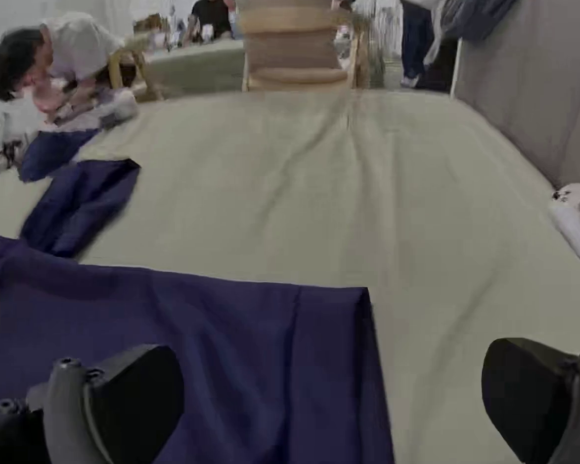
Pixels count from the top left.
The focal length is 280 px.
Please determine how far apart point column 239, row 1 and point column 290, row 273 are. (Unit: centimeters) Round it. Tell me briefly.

Roughly 112 cm.

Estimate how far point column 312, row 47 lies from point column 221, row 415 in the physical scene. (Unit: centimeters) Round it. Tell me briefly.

About 114 cm apart.

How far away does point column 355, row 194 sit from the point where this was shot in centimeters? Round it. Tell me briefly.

Roughly 37 cm.

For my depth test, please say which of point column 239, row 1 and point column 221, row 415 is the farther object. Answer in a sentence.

Point column 239, row 1 is deeper.

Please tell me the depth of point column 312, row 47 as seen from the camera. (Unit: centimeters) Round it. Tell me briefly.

Around 93 cm.

